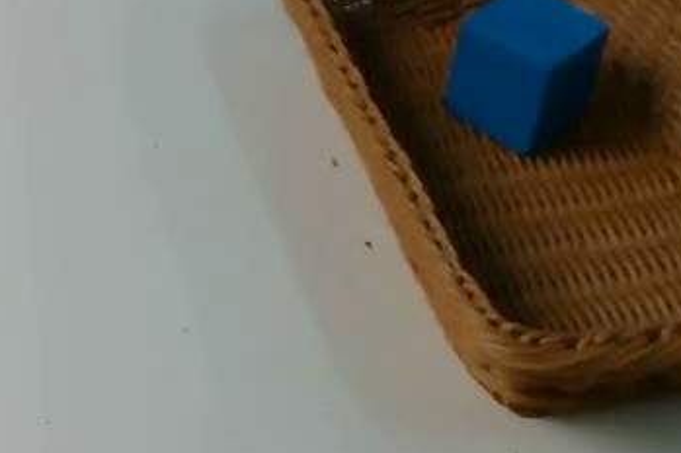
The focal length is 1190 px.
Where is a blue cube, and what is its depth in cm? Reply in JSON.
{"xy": [525, 65], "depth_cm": 53.8}
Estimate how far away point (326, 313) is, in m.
0.516
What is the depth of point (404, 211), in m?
0.480
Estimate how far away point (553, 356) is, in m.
0.423
